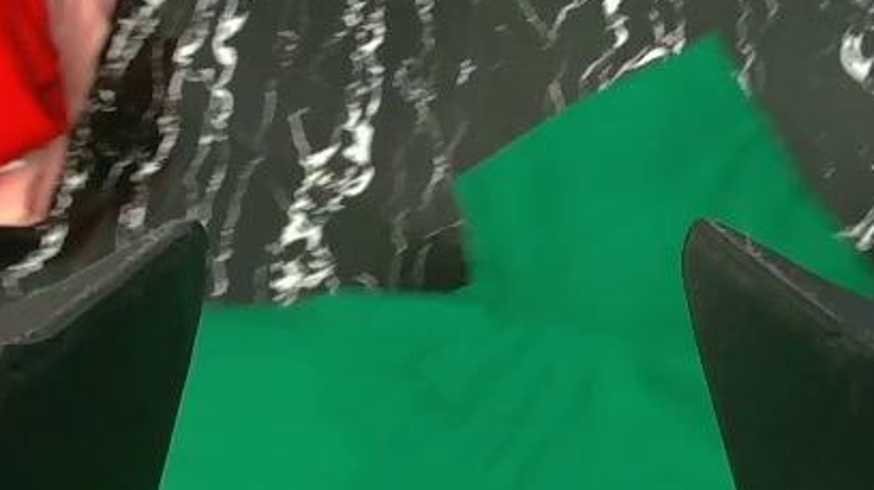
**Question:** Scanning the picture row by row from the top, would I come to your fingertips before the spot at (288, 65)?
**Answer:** no

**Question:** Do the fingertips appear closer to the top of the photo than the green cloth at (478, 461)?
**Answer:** yes

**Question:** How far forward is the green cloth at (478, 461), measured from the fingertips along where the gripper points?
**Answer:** ~6.8 centimetres

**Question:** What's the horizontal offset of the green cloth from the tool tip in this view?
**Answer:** 1.6 centimetres right

